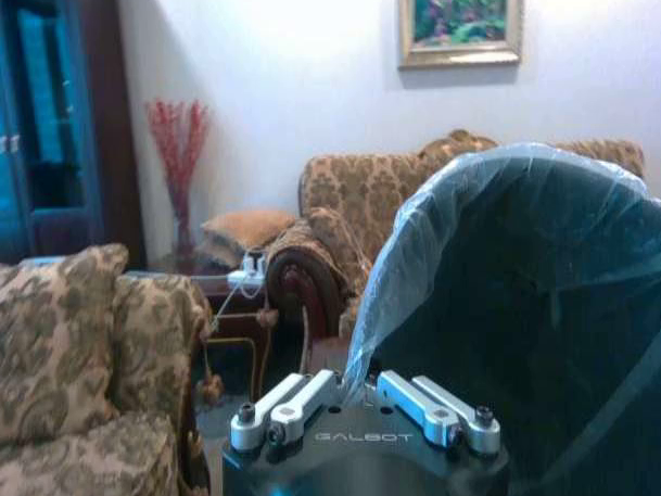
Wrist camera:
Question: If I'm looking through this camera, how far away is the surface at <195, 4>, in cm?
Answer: Roughly 226.4 centimetres.

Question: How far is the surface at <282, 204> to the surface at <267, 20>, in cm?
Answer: Roughly 88.9 centimetres.

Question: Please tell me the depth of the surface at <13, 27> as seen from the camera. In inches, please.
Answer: Roughly 77.3 inches.

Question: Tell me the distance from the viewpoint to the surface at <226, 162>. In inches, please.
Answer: Roughly 93.3 inches.

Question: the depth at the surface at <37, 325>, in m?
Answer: Roughly 0.925 metres.

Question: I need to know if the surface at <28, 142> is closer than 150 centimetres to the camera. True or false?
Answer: False.

